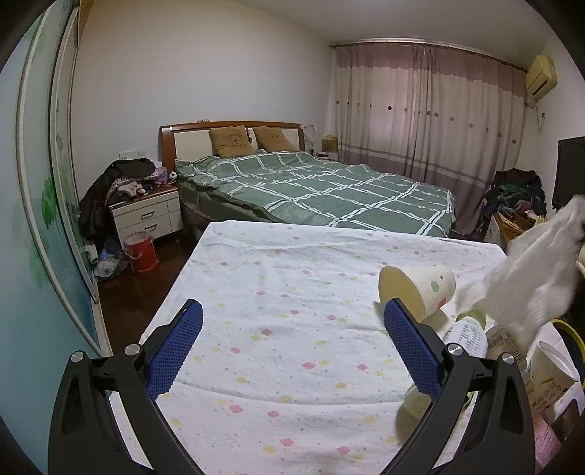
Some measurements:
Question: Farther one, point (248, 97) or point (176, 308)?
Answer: Point (248, 97) sits farther back.

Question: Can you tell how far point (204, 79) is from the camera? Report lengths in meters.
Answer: 1.73 m from the camera.

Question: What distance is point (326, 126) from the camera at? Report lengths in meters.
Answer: Roughly 3.26 m from the viewpoint.

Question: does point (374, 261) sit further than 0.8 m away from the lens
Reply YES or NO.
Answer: NO

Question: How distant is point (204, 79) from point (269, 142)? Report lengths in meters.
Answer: Straight line: 1.05 m.

